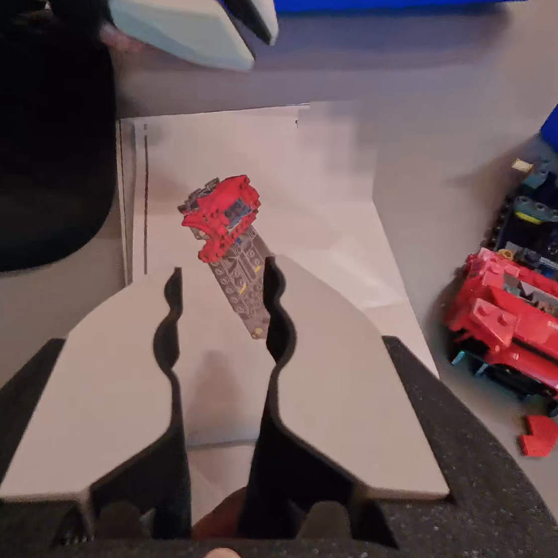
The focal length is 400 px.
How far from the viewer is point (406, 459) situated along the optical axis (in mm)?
69

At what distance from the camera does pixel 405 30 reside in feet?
1.018

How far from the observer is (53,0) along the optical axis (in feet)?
0.509

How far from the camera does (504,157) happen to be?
0.857ft

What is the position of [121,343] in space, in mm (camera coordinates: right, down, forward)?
(-36, 15, 87)

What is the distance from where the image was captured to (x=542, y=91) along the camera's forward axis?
29.5 centimetres

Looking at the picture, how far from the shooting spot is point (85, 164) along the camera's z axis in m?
0.201

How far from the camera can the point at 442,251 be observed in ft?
0.729

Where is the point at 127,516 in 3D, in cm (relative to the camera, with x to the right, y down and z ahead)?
(-2.2, 3.4, 5.5)

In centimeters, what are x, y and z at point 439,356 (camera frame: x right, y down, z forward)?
(7.1, 3.6, 19.4)

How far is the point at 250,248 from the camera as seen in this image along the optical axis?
7.97 inches

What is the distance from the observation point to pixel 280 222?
0.702 ft

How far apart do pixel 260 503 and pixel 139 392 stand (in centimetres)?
10.0
